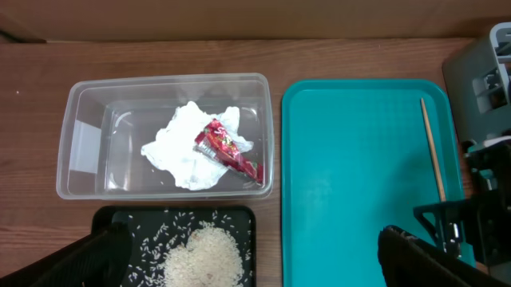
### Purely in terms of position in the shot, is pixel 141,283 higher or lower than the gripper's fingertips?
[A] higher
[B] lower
B

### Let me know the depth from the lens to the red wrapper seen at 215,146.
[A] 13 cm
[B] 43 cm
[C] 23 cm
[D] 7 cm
B

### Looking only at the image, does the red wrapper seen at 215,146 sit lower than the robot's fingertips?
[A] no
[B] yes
A

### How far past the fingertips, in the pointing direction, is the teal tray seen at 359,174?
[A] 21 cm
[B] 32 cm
B

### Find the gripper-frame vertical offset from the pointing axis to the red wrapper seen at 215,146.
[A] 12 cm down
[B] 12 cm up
A

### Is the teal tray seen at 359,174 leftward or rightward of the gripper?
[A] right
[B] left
A

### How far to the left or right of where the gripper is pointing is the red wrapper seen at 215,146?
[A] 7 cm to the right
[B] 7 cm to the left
B

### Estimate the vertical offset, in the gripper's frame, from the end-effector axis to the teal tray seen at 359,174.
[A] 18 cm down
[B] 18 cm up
A

